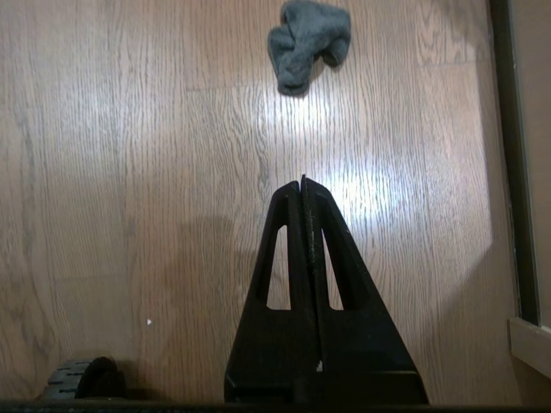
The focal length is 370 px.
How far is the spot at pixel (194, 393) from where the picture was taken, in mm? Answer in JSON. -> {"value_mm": 600}
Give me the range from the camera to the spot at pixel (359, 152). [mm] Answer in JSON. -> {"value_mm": 606}
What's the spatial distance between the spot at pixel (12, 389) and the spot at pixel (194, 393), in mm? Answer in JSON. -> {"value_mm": 315}
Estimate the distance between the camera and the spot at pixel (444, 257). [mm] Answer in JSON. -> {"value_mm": 604}
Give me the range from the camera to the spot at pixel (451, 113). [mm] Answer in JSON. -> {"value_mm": 607}
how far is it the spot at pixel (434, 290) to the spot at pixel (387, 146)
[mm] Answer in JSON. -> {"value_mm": 248}
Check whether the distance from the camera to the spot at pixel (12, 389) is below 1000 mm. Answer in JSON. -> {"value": true}
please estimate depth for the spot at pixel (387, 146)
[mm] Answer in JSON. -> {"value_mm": 605}
